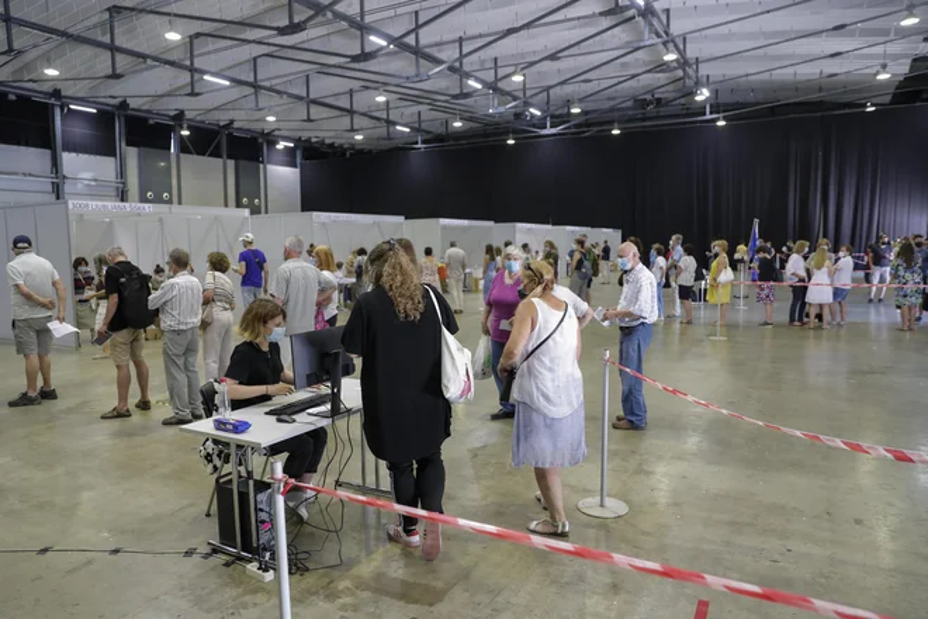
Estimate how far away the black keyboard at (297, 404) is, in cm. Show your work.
Edge pixels: (265, 414), (330, 393)
Actual span ≈ 32.5 cm
Apparent span = √((330 - 265)² + (414 - 393)²) = 68 px
Focal length ≈ 630 px
Distance from the camera = focal length · actual span / apparent span = 630 · 32.5 / 68 = 301.1 cm
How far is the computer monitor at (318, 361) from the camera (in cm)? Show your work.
Edge pixels: (292, 373), (353, 359)
Actual span ≈ 28.7 cm
Apparent span = √((353 - 292)² + (373 - 359)²) = 63 px
Distance from the camera = focal length · actual span / apparent span = 630 · 28.7 / 63 = 287.0 cm
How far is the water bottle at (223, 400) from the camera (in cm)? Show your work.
Edge pixels: (223, 377), (226, 417)
Actual span ≈ 18.4 cm
Apparent span = √((226 - 223)² + (417 - 377)²) = 40 px
Distance from the camera = focal length · actual span / apparent span = 630 · 18.4 / 40 = 289.8 cm
